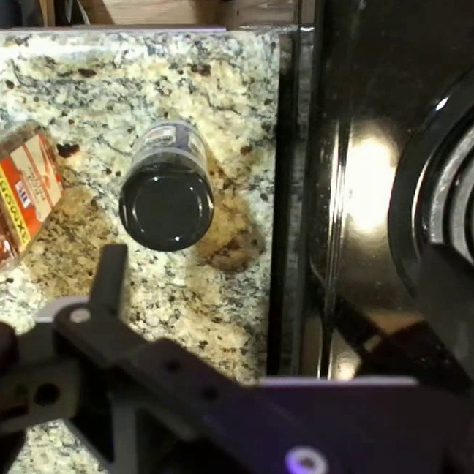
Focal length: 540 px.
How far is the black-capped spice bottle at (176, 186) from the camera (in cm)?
24.0
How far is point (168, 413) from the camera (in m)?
0.083
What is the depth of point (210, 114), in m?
0.340
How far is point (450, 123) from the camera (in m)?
0.281
